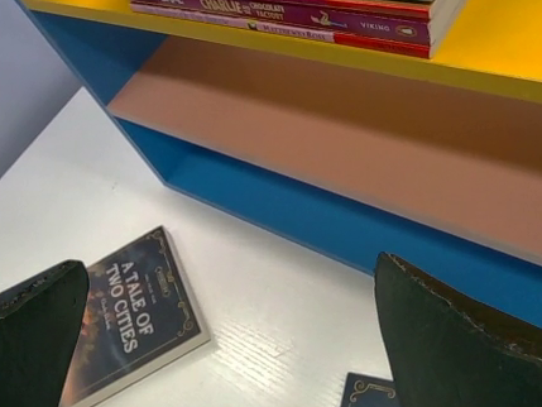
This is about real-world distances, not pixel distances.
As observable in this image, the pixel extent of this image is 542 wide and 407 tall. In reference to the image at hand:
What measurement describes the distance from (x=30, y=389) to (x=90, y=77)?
0.408 meters

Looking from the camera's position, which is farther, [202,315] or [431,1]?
[202,315]

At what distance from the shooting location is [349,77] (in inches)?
15.89

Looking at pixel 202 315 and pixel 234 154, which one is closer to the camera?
pixel 234 154

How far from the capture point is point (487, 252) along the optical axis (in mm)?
433

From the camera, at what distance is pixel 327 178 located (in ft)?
1.181

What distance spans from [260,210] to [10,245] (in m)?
0.339

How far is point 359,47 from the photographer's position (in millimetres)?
232

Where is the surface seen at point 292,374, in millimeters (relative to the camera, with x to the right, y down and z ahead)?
(18, 148, 431)

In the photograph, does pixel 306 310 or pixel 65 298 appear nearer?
pixel 65 298

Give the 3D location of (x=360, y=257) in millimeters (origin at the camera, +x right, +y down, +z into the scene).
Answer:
(83, 50, 468)

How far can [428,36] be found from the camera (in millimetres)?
205

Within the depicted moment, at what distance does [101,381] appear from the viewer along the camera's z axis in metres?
0.456

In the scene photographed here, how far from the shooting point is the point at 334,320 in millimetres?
448

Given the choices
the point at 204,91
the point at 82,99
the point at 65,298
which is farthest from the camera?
the point at 82,99

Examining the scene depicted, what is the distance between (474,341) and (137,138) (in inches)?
19.15

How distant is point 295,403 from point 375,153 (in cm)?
21.8

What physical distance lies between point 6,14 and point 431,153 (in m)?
0.635

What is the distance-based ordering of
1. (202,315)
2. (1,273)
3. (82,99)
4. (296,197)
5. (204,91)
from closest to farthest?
(204,91), (202,315), (296,197), (1,273), (82,99)

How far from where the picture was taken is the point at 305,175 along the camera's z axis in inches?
14.54

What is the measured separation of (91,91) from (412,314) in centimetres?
43.4

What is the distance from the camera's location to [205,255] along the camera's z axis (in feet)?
1.733

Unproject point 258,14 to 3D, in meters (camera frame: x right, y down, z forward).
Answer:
(-0.007, -0.096, 0.252)
